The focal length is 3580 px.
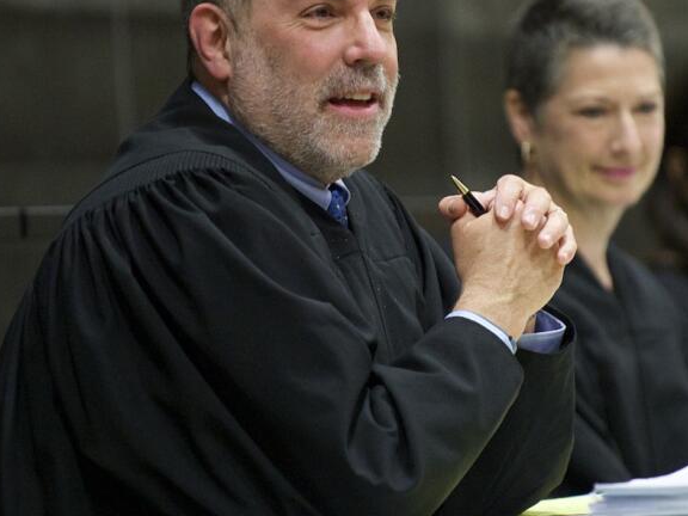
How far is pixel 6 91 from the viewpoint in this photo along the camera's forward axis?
281 inches

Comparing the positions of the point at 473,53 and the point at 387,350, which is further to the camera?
the point at 473,53

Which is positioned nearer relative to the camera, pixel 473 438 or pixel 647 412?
pixel 473 438

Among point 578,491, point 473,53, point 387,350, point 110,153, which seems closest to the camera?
point 387,350

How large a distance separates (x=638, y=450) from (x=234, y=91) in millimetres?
1846

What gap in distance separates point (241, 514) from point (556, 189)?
2.81 m

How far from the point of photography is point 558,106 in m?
6.79

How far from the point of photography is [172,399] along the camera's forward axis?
420cm

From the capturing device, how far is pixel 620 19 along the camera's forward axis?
6.84 metres

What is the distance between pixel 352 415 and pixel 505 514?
54cm

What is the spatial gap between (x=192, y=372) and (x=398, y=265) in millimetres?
892

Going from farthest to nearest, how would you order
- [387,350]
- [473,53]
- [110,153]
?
[473,53] > [110,153] > [387,350]

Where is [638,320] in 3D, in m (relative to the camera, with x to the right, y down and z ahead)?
(0.56, 0.12, 6.77)

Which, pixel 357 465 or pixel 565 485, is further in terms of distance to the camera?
pixel 565 485

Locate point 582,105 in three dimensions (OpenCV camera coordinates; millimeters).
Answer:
(451, -288, 6760)

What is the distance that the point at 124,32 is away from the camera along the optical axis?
759cm

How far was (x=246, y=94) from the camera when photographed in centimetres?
483

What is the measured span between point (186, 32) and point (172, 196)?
0.61 meters

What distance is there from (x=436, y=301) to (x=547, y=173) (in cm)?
176

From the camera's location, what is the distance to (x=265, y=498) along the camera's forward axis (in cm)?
413

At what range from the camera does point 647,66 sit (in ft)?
22.6

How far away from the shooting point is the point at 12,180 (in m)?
7.10

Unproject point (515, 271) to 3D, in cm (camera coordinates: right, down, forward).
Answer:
(21, 2, 443)
